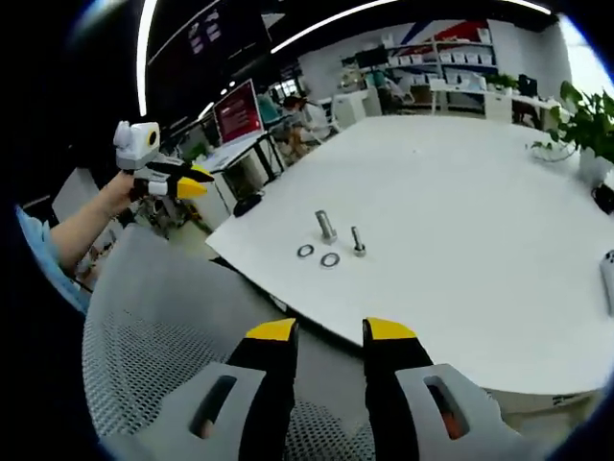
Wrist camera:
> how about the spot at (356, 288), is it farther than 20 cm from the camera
yes
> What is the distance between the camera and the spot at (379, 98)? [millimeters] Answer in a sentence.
In this image, the depth of the spot at (379, 98) is roughly 3189 mm.
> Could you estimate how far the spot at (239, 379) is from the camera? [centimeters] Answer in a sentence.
The spot at (239, 379) has a depth from the camera of 5 cm.
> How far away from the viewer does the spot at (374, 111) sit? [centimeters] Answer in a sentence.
The spot at (374, 111) lies at roughly 330 cm from the camera.
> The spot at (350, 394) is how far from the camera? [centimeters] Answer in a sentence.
The range from the camera to the spot at (350, 394) is 19 cm.
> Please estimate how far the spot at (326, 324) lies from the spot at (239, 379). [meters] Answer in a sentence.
The spot at (326, 324) and the spot at (239, 379) are 0.24 m apart.
